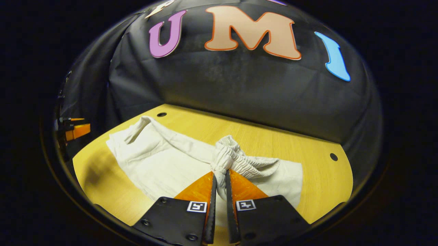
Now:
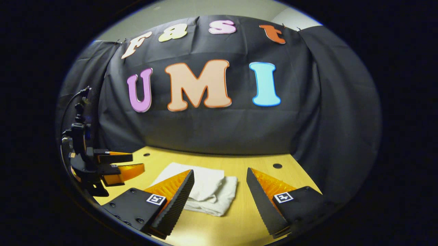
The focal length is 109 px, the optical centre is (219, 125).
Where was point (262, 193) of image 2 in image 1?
on the gripper
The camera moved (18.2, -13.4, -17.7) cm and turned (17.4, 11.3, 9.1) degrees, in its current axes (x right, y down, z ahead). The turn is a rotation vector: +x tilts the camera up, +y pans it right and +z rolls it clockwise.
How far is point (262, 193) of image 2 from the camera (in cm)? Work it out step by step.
Match in image 1: it moves with the camera, so can't triangulate
Depth ≈ 8.0 cm
